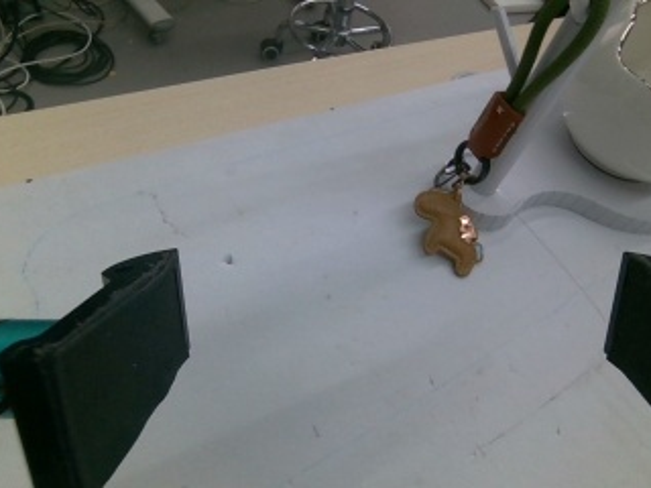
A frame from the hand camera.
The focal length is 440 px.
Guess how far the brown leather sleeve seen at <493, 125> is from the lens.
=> 0.237 m
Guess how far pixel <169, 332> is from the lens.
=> 0.086 m
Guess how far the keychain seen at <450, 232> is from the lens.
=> 0.266 m
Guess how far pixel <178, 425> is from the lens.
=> 0.199 m
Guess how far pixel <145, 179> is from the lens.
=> 0.269 m
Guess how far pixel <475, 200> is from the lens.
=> 0.283 m
